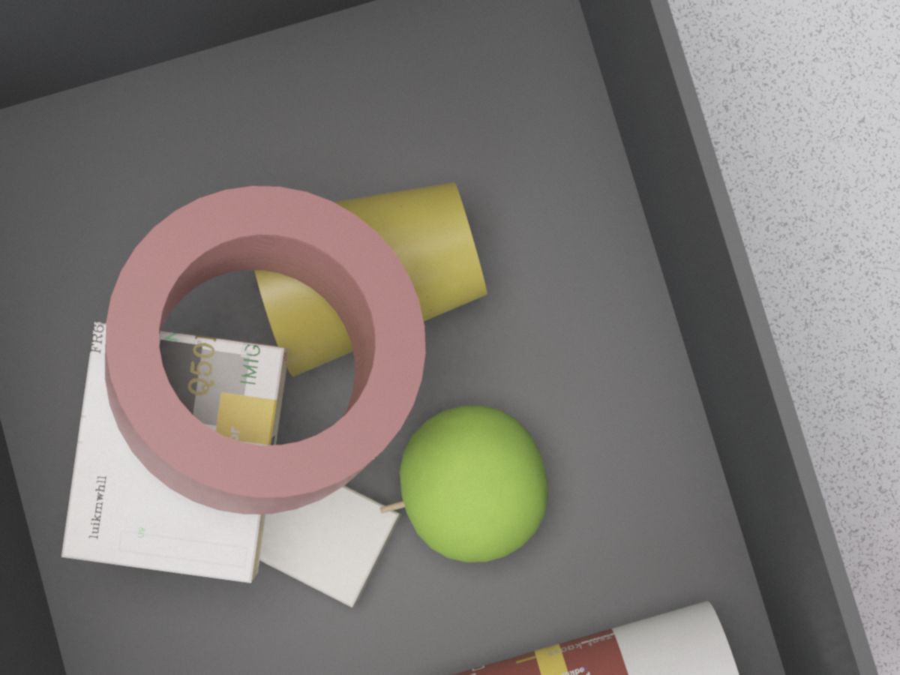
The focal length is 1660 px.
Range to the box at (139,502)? It's 0.622 m away.
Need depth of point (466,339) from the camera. It's roughly 0.708 m from the lens.
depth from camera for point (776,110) Close to 0.718 m.
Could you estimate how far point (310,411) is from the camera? That's 0.707 m.
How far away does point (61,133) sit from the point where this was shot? About 0.723 m from the camera.
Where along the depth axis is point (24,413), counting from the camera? Depth: 0.710 m.
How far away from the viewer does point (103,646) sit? It's about 0.699 m away.
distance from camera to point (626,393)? Somewhere near 0.704 m.
